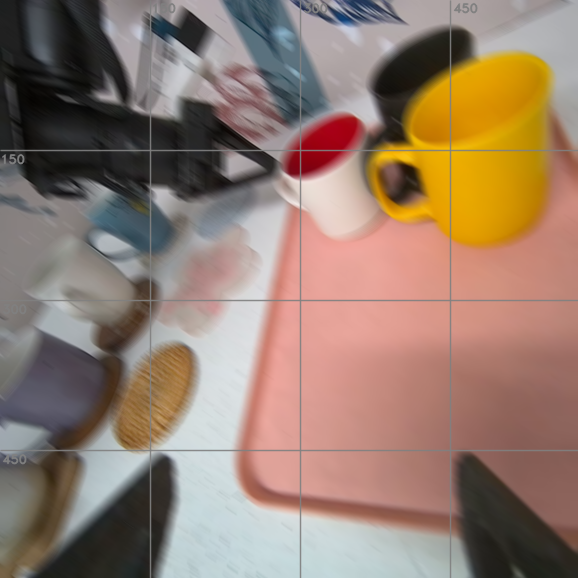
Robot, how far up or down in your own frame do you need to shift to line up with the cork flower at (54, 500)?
down by 251 mm

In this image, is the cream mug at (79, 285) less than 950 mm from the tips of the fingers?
yes

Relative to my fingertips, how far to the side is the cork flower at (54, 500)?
left by 267 mm

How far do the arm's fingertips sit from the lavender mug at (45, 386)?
364 mm

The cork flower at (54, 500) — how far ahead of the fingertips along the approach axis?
146 mm

